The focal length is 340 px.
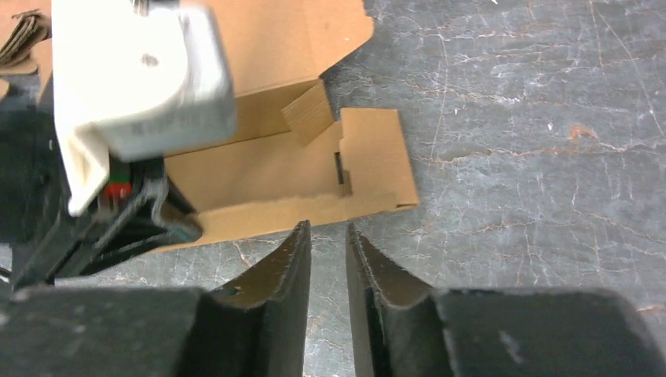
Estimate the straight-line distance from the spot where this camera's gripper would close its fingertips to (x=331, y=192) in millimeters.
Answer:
128

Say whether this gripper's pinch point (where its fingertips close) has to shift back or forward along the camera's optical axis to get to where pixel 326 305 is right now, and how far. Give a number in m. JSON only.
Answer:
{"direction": "forward", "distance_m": 0.110}

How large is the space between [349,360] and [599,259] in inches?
7.62

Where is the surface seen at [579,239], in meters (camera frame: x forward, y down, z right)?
(0.245, 0.037, 0.180)

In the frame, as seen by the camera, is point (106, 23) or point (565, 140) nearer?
point (106, 23)

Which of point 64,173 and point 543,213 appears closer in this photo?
point 64,173

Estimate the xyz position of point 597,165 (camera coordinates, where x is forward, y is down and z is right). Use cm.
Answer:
(25.5, -1.8, 20.1)

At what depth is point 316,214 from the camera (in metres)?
0.253

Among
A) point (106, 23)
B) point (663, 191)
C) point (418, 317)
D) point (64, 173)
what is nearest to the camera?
point (418, 317)

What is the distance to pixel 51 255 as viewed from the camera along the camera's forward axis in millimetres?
137

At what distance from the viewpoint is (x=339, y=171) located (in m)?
0.280

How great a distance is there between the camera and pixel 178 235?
215 mm

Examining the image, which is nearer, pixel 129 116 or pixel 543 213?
pixel 129 116

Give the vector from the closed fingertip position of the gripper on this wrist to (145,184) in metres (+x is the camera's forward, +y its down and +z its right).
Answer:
(-0.014, -0.019, -0.073)

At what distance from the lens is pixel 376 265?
9.4cm

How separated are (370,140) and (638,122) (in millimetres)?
205

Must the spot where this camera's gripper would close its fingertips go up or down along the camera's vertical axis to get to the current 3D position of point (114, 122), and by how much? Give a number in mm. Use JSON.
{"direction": "up", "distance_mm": 36}

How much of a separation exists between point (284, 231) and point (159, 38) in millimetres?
198

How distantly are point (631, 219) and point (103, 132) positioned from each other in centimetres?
32.1

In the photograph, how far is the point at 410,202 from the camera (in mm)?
257

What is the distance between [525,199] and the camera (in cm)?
25.7

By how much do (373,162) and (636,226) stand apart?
19.4cm

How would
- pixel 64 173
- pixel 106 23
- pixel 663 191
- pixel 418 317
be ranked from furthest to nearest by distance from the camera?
pixel 663 191, pixel 64 173, pixel 106 23, pixel 418 317

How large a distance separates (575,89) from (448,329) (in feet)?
1.039

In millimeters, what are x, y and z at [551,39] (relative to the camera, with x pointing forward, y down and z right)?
(283, -126, 185)

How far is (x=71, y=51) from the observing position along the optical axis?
0.293 feet

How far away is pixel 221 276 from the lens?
0.277 m
